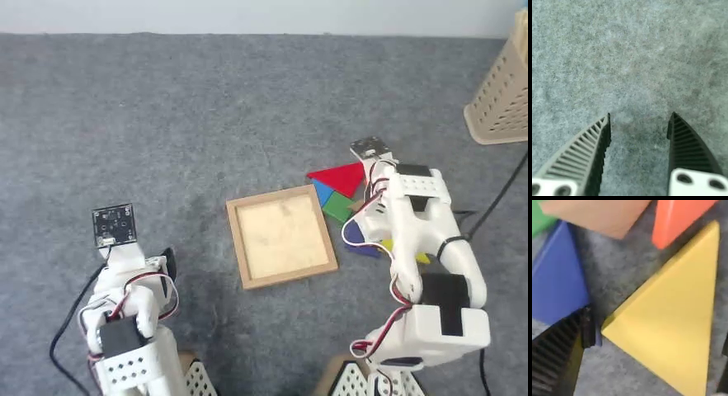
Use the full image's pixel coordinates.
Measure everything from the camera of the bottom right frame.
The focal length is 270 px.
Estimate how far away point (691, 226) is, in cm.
10.8
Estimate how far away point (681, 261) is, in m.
0.106
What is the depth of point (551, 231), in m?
0.109
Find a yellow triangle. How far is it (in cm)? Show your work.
Pixel: (680, 306)
Edge pixels: (619, 306), (712, 314)
Span in the image = sqrt((712 - 619)^2 + (314 - 306)^2) = 93 px
Real span: about 4.1 cm
Depth = focal length * real span / span in the image = 270 * 4.1 / 93 = 11.9 cm
